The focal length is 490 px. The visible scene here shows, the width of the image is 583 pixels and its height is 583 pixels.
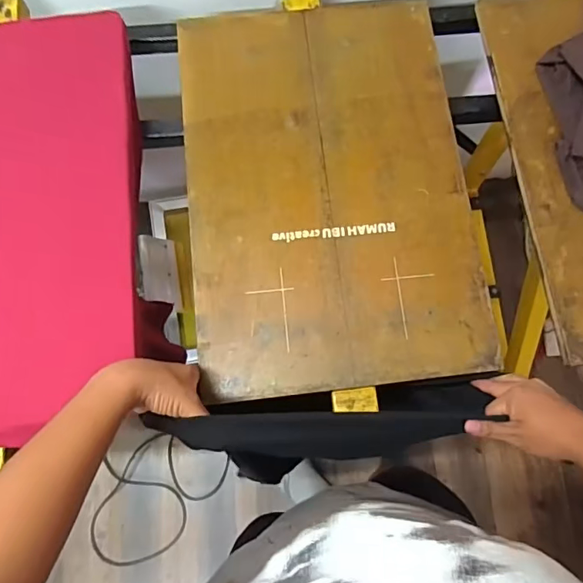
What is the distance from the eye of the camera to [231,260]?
27.28 inches

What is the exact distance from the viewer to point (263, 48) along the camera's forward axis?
0.802 metres

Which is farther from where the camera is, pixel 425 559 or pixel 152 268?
pixel 152 268

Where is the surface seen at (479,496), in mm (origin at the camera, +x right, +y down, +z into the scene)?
(552, 601, 1393)

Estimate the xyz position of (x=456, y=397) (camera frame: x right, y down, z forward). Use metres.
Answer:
(0.243, 0.157, 0.707)

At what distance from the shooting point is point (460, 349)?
0.645 metres

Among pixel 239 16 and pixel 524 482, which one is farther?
pixel 524 482

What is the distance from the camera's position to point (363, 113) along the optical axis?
75.2 centimetres

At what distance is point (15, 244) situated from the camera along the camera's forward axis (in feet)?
2.664

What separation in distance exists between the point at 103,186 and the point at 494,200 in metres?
1.079

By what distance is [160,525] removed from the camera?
138.9cm

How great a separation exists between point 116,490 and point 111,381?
109.0 centimetres

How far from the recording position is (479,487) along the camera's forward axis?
1.396 meters

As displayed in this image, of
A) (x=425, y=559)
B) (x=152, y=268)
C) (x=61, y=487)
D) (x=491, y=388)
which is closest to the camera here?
(x=425, y=559)

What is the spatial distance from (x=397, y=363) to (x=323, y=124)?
0.376 m

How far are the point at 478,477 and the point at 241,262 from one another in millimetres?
1104

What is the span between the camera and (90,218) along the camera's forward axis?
0.882 metres

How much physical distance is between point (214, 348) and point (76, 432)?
0.238m

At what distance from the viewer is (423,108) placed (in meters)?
0.751

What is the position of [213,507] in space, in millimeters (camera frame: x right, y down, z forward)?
(-221, 616, 1397)

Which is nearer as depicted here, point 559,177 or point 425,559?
point 425,559

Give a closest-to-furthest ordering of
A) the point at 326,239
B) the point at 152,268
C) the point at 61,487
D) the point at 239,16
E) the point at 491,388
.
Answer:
the point at 61,487
the point at 491,388
the point at 326,239
the point at 239,16
the point at 152,268

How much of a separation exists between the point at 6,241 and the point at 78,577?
1038mm
